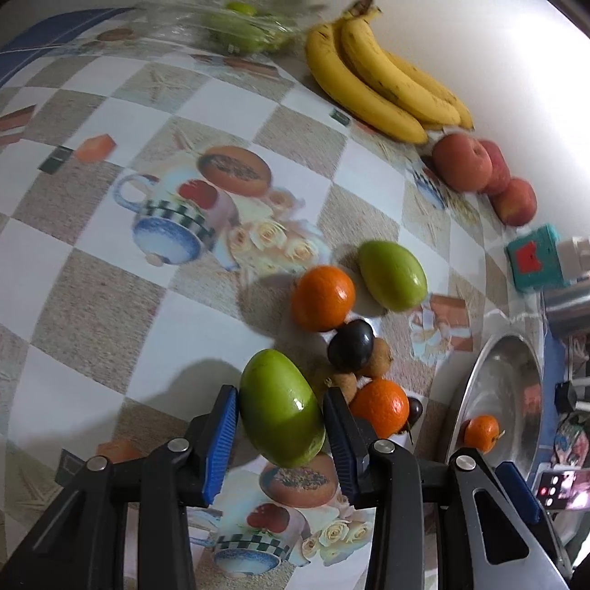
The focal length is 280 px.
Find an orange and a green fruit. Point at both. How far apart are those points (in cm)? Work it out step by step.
Orange: at (324, 296), depth: about 13.9 cm
Green fruit: at (281, 416), depth: about 11.0 cm
Difference in the image plane: about 5.6 cm
Depth difference = 13.9 - 11.0 = 2.9 cm
Distance = sqrt(difference in the image plane^2 + depth difference^2) = sqrt(5.6^2 + 2.9^2) = 6.3 cm
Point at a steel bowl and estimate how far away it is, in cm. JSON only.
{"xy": [503, 384], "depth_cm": 23.7}
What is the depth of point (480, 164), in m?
0.208
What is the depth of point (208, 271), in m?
0.155
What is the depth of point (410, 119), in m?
0.209
